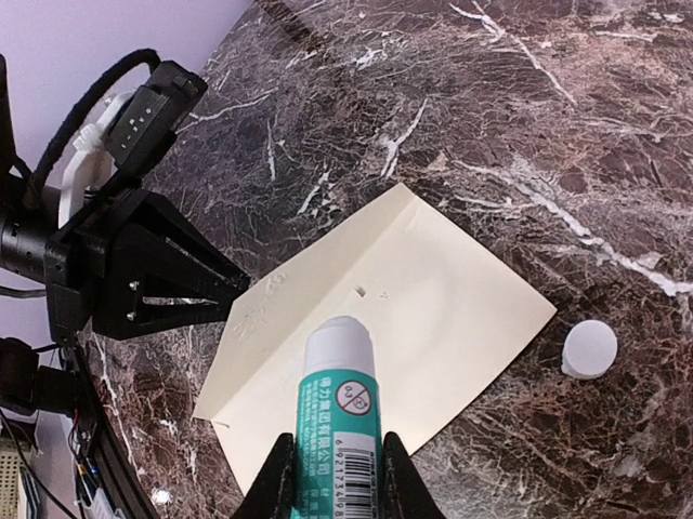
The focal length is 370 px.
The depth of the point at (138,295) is 17.3 centimeters.
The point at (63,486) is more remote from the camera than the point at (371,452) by 30.3 centimeters.
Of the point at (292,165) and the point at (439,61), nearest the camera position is the point at (439,61).
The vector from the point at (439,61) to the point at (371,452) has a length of 27.5 centimeters.
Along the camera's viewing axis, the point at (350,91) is 29.9 centimeters out.
